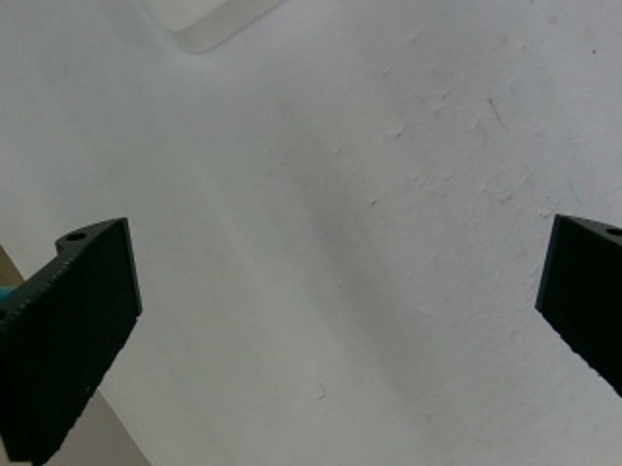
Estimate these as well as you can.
(1) Depth estimate for the power strip at column 208, row 20, please. In m, please. No need to be exact.
Solution: 0.17
(2) Say whether the surface at column 393, row 325 is located less than 0.14 m from the camera that shot this.
Solution: No.
(3) What's the 3D distance the power strip at column 208, row 20 to the surface at column 397, row 177 in m? No need to be exact.
Solution: 0.10
(4) How far off is the surface at column 409, row 233 from the surface at column 92, row 187 in m? No need to be exact.
Solution: 0.15
(5) Where along the depth axis is the surface at column 465, row 20, counting from the camera in m? No need to be exact.
Solution: 0.19
(6) Report the point-to-point distance between the surface at column 393, row 325 and the surface at column 117, row 189. In m, please. No need to be exact.
Solution: 0.15
(7) From where this photo was taken, how far away is the surface at column 117, row 189 in m? No need to be exact.
Solution: 0.20
(8) The surface at column 92, row 187 is how far from the camera in m? No need to be exact.
Solution: 0.20
